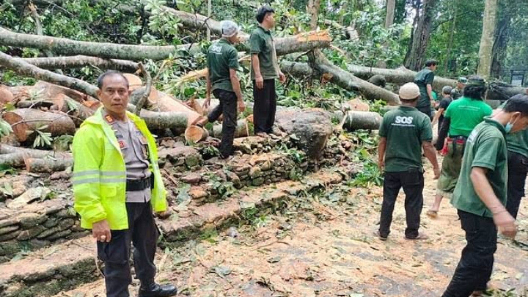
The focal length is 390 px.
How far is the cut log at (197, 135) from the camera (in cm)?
534.0
